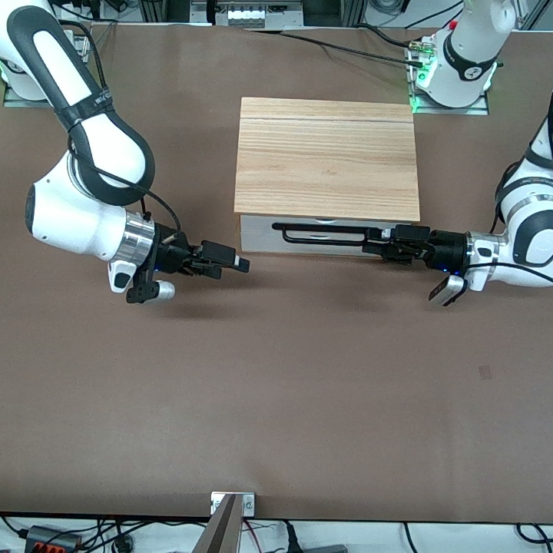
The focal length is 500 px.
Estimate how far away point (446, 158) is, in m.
1.210
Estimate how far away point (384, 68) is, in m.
1.301
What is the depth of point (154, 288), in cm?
74.5
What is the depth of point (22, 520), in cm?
96.0
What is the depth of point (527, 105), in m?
1.262
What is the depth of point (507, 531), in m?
0.954
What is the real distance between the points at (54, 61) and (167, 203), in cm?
58.2
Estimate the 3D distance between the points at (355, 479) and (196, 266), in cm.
53.3
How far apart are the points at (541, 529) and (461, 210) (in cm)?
67.1
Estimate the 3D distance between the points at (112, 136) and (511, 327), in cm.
91.4
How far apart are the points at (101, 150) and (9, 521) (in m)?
0.762
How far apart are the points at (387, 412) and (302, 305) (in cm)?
28.0
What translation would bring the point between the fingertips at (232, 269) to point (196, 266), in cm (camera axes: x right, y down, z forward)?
-5.8, -0.5, -6.9
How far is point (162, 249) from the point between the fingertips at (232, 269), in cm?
16.0
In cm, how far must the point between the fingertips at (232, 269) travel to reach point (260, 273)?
23.2
